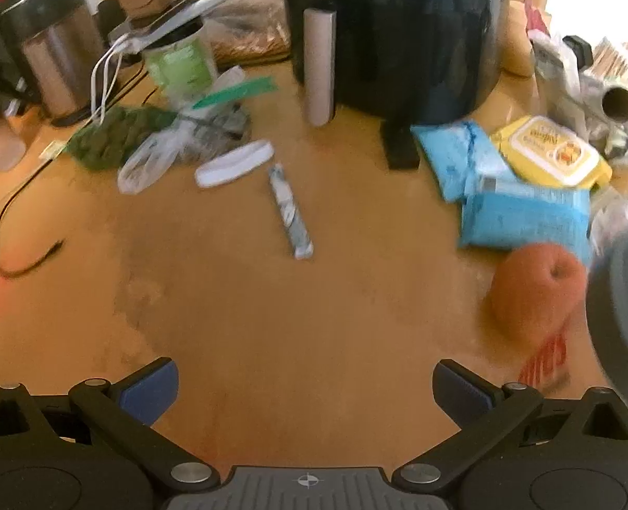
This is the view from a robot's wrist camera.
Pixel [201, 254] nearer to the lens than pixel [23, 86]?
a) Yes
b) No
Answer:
a
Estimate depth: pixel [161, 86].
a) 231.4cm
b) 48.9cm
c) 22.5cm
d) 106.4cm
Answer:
b
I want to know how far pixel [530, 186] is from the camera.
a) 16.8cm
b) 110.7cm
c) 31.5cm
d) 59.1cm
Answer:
c
